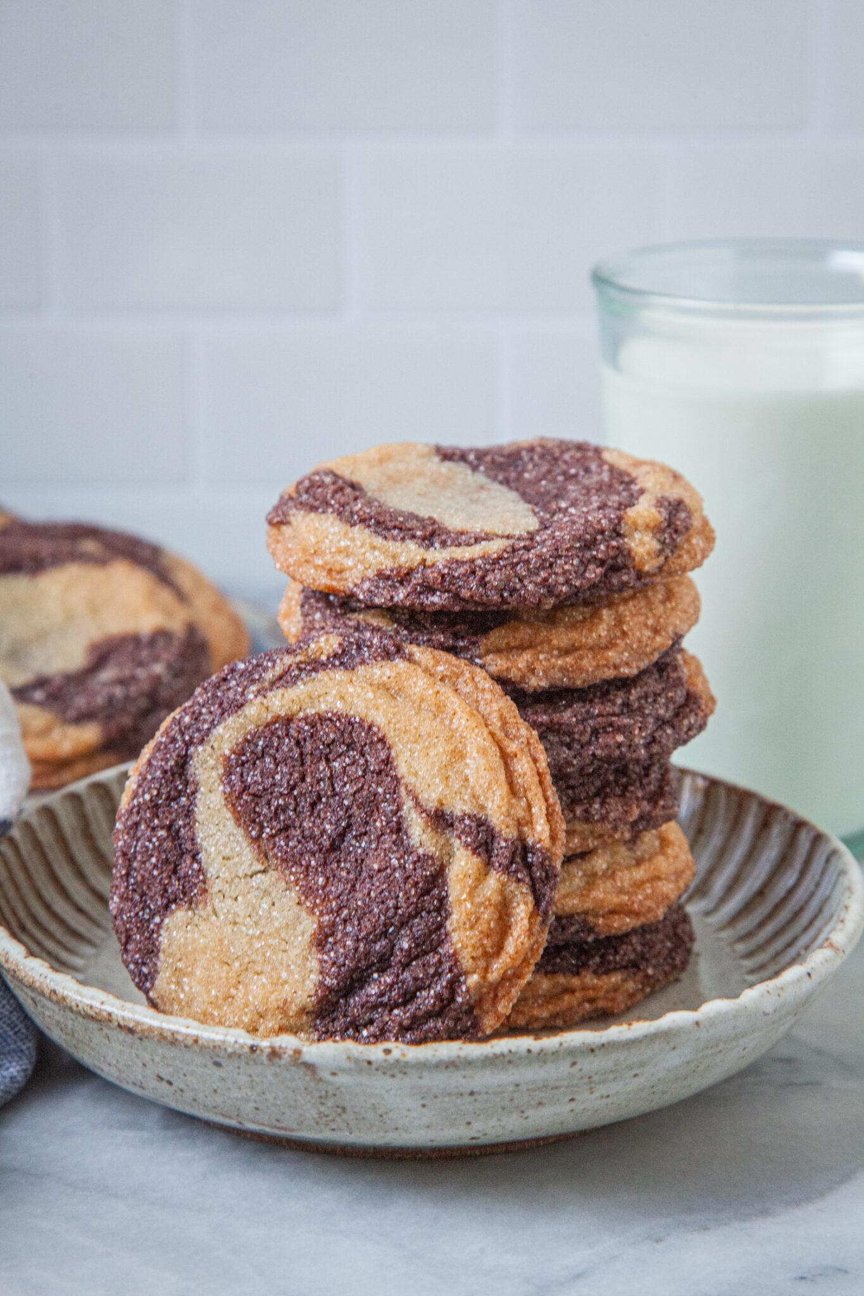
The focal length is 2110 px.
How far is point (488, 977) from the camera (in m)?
0.380
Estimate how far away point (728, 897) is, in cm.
47.4
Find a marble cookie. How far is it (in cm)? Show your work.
Position in the image: (341, 848)
Opposite edges: (116, 883), (559, 813)
Size in the image = √((559 - 116)² + (883 - 813)²) = 448 px
True size ≈ 8.3 cm
Distance = focal length · true size / size in the image = 2110 · 8.3 / 448 = 39.1 cm
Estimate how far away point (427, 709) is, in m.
0.390
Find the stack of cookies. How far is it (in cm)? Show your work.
Position in the image: (553, 647)
Opposite edges: (439, 450), (683, 968)
Size in the image = √((683 - 439)² + (968 - 450)²) = 573 px
True size ≈ 11.3 cm
Distance = focal length · true size / size in the image = 2110 · 11.3 / 573 = 41.6 cm
